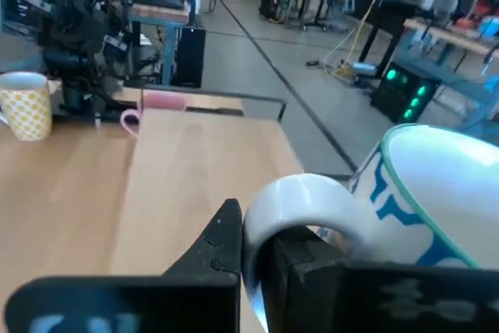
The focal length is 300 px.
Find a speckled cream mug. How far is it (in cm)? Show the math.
Location: (19, 88)
Opposite edges: (12, 73), (17, 137)
Apparent size = √((17 - 12)² + (137 - 73)²) = 64 px
Physical size ≈ 12.3 cm
Distance = focal length · physical size / apparent size = 300 · 12.3 / 64 = 57.7 cm
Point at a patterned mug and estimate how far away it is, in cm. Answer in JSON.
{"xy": [416, 214], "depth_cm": 8.3}
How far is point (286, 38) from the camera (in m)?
5.165
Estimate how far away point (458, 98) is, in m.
3.072
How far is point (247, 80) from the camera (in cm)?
341.1
